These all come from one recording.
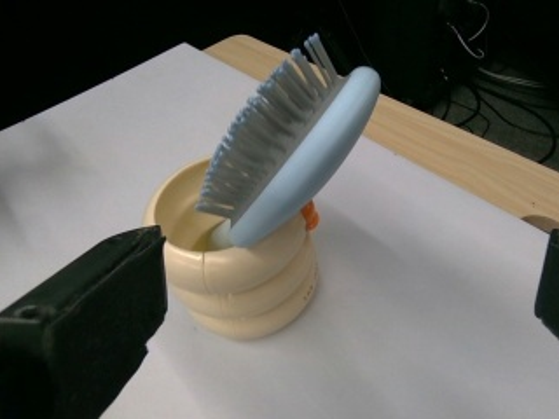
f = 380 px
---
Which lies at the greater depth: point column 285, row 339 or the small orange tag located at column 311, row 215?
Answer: I'd go with point column 285, row 339.
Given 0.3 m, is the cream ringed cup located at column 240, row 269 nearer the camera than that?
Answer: yes
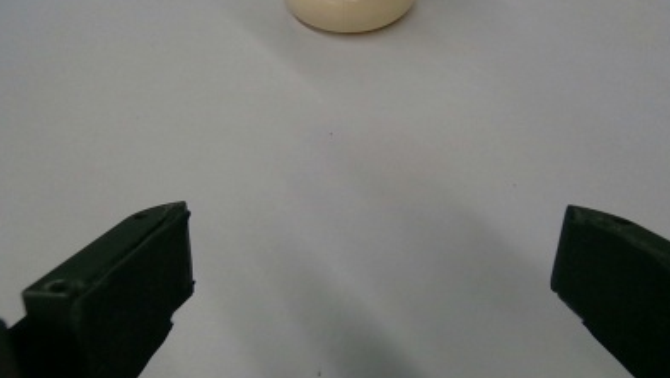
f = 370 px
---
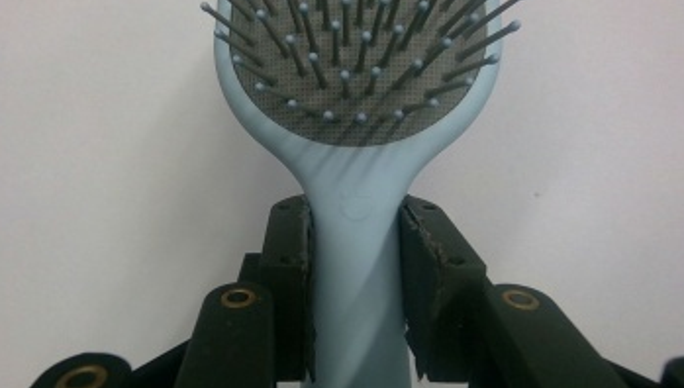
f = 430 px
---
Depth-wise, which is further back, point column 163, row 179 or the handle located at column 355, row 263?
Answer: Point column 163, row 179, I'd say.
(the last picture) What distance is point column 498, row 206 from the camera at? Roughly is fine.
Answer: The depth is 0.19 m.
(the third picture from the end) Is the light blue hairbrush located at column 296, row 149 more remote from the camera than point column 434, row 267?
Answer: no
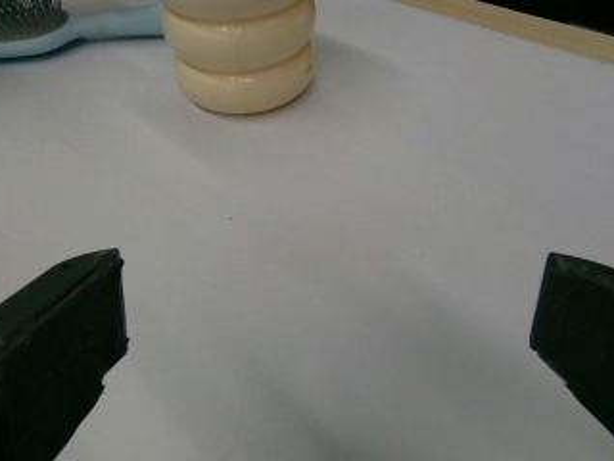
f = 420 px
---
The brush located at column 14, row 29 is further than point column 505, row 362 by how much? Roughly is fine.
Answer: Roughly 0.17 m farther from the camera.
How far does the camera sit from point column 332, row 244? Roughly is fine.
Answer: About 0.22 m.
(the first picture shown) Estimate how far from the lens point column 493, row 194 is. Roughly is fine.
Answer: I'd estimate 0.35 m.
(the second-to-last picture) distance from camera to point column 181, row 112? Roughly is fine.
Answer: Approximately 0.21 m.
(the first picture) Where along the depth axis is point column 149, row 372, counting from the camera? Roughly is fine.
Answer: It's 0.27 m away.
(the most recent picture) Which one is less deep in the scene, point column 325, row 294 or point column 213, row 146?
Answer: Point column 325, row 294 is closer to the camera.
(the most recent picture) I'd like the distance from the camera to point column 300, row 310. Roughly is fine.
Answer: About 0.19 m.
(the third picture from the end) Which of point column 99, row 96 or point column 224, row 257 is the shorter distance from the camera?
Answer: Looks like point column 224, row 257.
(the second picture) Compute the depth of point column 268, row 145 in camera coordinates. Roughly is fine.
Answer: Roughly 0.21 m.
